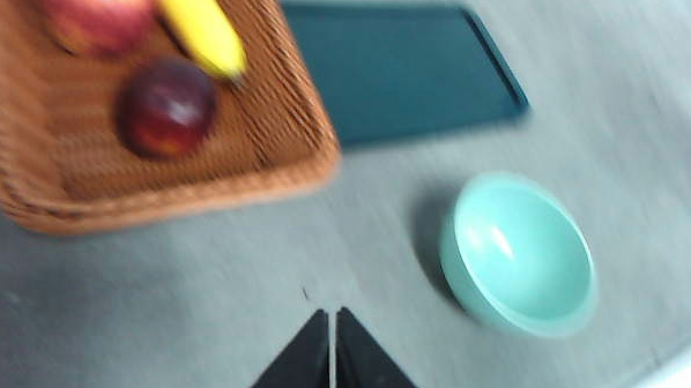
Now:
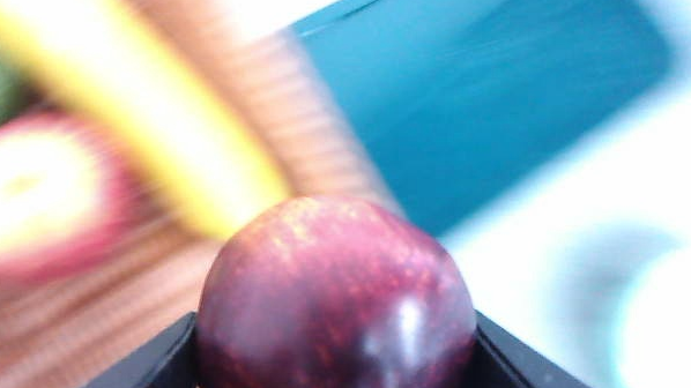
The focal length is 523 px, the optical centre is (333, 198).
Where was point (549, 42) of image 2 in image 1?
[432, 66]
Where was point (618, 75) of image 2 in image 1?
[470, 99]
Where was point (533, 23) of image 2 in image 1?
[424, 53]
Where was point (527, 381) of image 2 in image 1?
on the gripper
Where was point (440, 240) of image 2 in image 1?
hidden
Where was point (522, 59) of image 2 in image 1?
[413, 68]
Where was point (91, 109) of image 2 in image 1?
out of view
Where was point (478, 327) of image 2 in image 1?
on the gripper
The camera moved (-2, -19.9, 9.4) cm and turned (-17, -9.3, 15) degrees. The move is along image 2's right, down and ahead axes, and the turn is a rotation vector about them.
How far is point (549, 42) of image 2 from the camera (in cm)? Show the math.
Same point in image 1: (432, 66)
Lens distortion: small
Corrected for the turn = (432, 66) rotated by (17, 9.3, -15) degrees = (476, -167)
Shift in y = -167 - 42 = -209 px
Pixels from centre = -167 - 198 = -365 px
Depth = (focal length · move down - pixels from centre · move ahead) / shift = (523 · (-19.9) - (-365) · 9.4) / (-209) = (-10407.7 - (-3431)) / (-209) = -6976.7 / (-209) = 33.4 cm
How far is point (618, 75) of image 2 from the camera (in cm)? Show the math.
Same point in image 1: (470, 99)
Lens distortion: small
Corrected for the turn = (470, 99) rotated by (17, 9.3, -15) degrees = (530, -140)
Shift in y = -140 - 75 = -215 px
Pixels from centre = -140 - 198 = -338 px
Depth = (focal length · move down - pixels from centre · move ahead) / shift = (523 · (-19.9) - (-338) · 9.4) / (-215) = (-10407.7 - (-3177.2)) / (-215) = -7230.5 / (-215) = 33.6 cm
